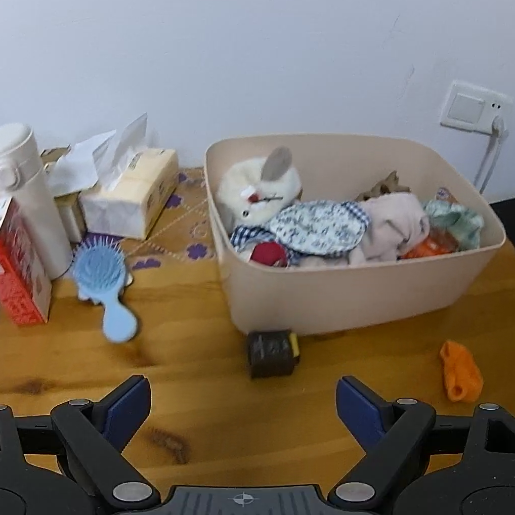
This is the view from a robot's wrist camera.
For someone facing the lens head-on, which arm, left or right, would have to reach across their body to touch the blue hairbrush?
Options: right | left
left

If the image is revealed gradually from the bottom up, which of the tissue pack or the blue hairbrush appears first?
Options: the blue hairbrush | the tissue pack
the blue hairbrush

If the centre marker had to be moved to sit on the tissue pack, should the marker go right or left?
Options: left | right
left

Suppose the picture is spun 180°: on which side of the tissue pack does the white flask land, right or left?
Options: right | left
right

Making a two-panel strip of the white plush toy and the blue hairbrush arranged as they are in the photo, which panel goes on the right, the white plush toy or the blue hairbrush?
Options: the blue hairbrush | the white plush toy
the white plush toy

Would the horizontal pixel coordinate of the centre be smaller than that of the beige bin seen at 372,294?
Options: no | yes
yes

